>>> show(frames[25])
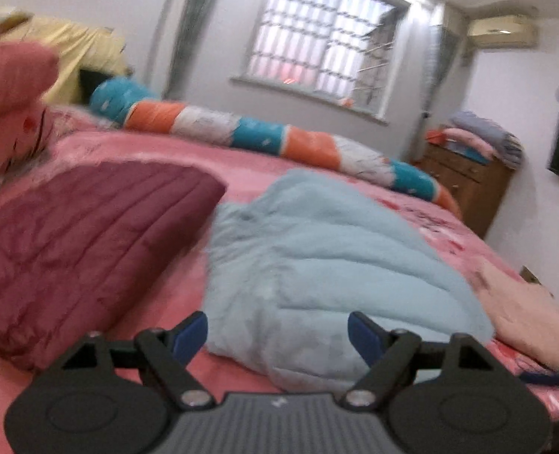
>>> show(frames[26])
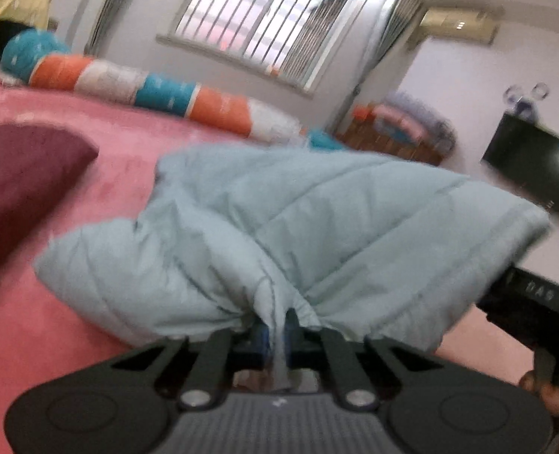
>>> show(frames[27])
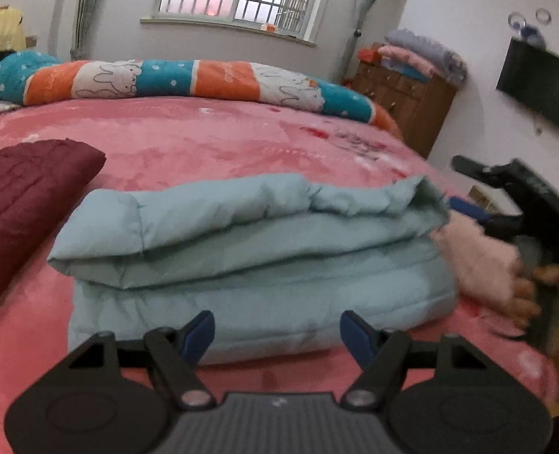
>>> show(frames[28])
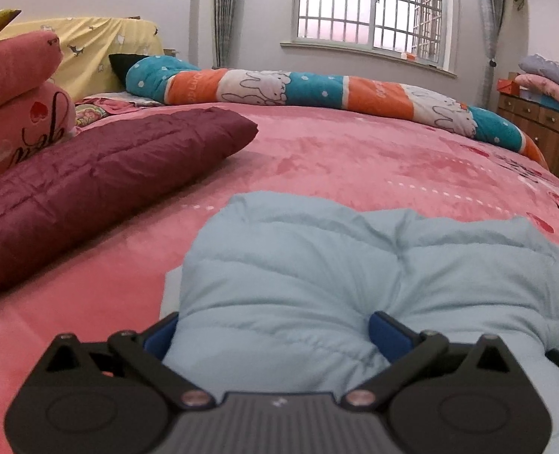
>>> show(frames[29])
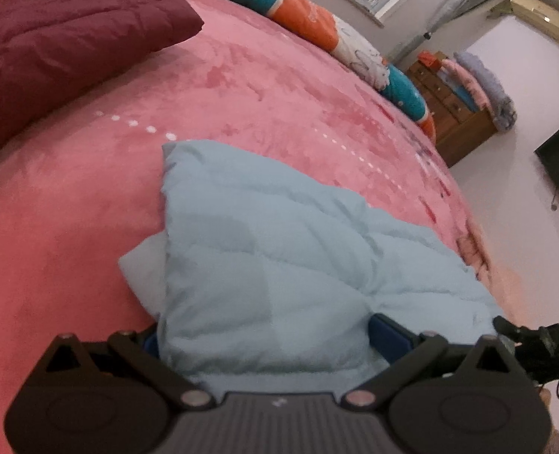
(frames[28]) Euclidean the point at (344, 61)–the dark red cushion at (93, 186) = 219.3 centimetres
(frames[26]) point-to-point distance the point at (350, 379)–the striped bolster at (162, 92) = 105.9 centimetres
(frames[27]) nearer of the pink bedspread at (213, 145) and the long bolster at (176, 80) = the pink bedspread
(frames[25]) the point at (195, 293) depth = 31.1 centimetres
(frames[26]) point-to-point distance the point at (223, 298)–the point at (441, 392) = 10.7 centimetres
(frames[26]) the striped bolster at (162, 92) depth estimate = 87.0 centimetres
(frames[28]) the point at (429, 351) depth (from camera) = 7.4 centimetres
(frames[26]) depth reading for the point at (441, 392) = 5.3 centimetres
